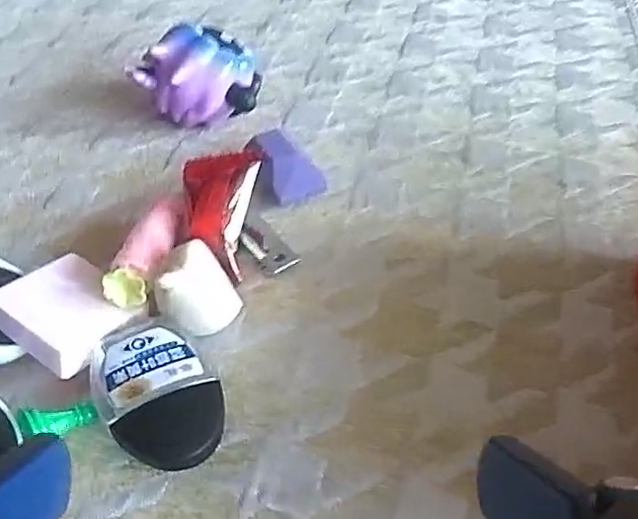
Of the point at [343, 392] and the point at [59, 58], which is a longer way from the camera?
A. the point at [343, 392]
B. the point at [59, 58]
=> B.
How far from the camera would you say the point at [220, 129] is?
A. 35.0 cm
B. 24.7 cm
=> A.
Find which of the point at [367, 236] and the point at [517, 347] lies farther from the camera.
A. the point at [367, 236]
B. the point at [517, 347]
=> A.
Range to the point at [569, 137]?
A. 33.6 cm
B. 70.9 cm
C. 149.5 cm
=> A.
